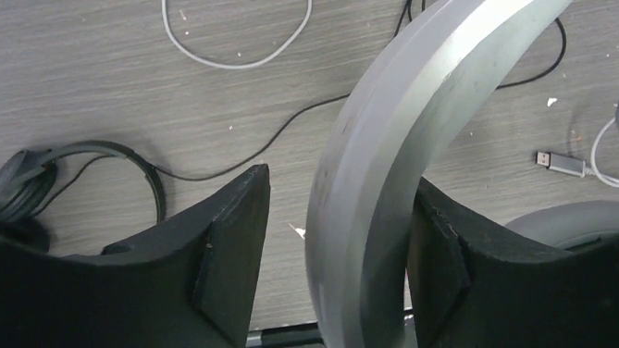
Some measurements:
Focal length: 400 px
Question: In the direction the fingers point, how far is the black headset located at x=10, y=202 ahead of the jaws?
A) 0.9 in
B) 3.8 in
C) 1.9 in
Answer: B) 3.8 in

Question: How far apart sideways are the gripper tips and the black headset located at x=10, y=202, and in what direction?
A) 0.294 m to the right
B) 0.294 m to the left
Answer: B) 0.294 m to the left

